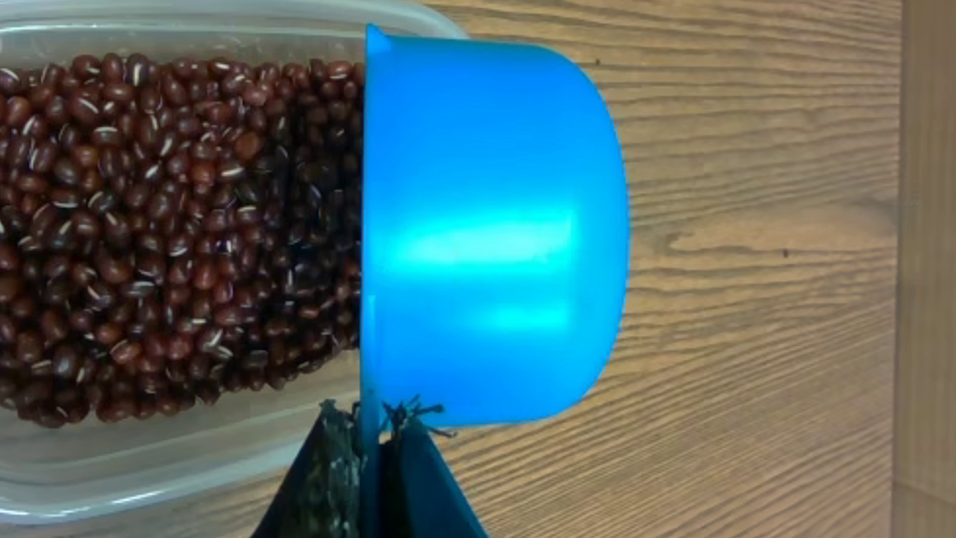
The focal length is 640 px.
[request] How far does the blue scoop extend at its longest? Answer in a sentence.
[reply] The maximum extent of the blue scoop is roughly 67 millimetres.
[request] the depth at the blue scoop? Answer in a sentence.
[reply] The blue scoop appears at a camera distance of 98 millimetres.
